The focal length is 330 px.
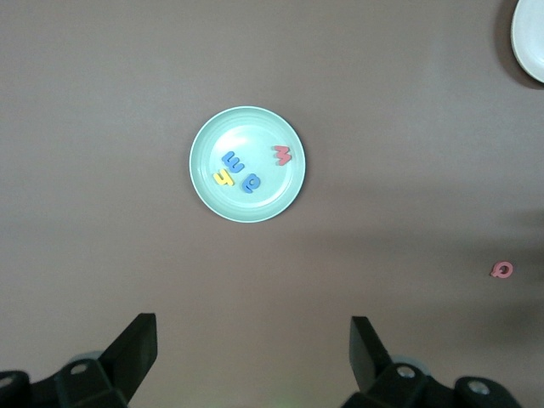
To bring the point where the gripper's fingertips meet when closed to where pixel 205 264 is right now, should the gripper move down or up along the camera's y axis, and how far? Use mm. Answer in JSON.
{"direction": "down", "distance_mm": 46}

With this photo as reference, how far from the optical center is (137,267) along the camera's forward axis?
0.623 metres

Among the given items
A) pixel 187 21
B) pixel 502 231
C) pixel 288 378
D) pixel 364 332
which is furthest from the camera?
pixel 288 378

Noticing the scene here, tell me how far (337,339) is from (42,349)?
59.1cm

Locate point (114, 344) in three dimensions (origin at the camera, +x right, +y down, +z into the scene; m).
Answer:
(-0.061, 0.052, 0.125)

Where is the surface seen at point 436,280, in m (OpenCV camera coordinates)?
(0.312, 0.140, 0.631)

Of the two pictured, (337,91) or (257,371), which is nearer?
(337,91)

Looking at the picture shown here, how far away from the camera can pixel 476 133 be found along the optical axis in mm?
582

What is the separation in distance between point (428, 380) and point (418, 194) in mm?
548

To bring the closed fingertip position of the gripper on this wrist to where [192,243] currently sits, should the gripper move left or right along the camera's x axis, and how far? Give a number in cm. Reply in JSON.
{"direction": "left", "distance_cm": 14.3}

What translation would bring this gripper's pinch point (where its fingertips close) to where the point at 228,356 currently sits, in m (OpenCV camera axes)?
(-0.083, 0.236, 0.493)

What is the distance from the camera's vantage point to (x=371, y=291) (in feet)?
2.081

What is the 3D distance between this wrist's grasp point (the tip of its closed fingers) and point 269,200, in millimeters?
433

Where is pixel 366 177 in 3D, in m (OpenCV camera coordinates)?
(0.166, -0.055, 0.595)

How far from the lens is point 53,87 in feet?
1.854

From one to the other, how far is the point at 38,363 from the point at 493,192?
94.3cm

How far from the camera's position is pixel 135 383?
0.129 meters

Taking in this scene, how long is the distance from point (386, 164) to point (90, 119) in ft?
1.740

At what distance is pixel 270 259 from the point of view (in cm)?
62.2

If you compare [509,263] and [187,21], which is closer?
[187,21]

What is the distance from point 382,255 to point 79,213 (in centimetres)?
56.9

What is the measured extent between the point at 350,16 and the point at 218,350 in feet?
2.165

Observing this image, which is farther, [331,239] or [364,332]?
[331,239]

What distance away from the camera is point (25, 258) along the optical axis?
62.0cm

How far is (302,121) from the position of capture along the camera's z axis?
0.577m

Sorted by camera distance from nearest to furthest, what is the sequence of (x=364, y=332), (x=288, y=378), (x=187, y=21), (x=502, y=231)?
(x=364, y=332)
(x=187, y=21)
(x=502, y=231)
(x=288, y=378)

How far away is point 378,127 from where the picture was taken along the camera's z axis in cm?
58.0
